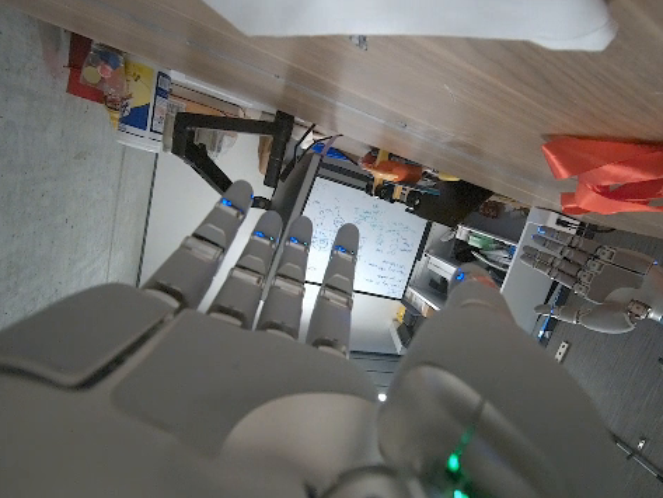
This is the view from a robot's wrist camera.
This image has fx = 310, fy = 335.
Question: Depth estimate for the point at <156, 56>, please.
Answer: Approx. 54.8 cm

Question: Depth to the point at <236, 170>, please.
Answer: Approx. 233.9 cm

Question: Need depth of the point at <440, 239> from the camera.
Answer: Approx. 266.5 cm

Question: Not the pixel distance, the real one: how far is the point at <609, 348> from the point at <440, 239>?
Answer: Approx. 127.6 cm

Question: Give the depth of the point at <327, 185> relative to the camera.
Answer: Approx. 226.6 cm

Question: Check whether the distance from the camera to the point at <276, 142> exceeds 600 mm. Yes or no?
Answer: Yes

